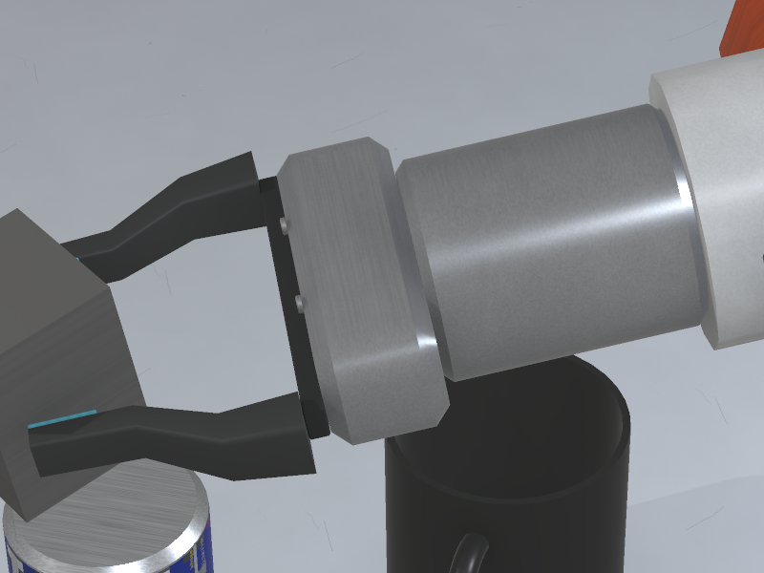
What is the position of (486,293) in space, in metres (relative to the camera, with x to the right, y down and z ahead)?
(0.028, 0.002, 0.807)

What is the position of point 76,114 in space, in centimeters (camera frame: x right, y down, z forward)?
(-14.8, -8.3, 144.7)

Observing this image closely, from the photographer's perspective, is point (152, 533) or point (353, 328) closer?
point (353, 328)

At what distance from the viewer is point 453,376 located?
2.712 ft

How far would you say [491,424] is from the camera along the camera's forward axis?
3.818ft

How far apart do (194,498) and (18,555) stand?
2.59 inches

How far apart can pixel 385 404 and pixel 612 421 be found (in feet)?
1.107

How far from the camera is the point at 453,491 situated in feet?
3.532

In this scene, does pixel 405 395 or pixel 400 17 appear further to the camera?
pixel 400 17

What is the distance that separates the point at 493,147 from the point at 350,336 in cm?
7.1

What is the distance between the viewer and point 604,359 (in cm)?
129.9

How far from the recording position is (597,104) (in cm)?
144.8

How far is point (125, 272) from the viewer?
86.5 centimetres

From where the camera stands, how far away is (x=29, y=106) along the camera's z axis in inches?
57.19

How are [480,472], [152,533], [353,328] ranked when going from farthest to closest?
[480,472] → [152,533] → [353,328]

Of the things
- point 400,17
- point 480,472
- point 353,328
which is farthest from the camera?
point 400,17

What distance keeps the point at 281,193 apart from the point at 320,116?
59.4cm

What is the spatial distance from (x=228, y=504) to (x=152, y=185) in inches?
8.82

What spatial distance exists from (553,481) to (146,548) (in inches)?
7.71

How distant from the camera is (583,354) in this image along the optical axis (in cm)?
130.1

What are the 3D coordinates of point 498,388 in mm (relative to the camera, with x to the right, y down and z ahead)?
(45, 39, 1152)

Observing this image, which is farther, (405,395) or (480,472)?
(480,472)

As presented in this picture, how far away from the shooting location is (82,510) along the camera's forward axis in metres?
1.067
